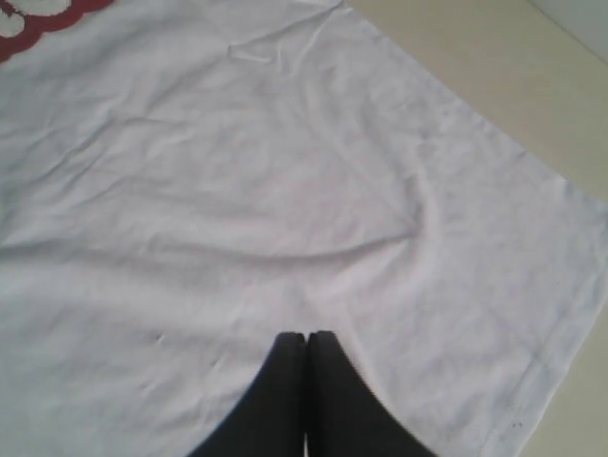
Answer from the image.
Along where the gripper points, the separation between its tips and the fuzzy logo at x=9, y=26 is 24.2 centimeters.
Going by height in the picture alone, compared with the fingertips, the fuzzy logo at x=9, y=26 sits higher.
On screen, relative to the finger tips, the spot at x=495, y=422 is lower.
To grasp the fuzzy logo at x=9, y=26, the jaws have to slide left.
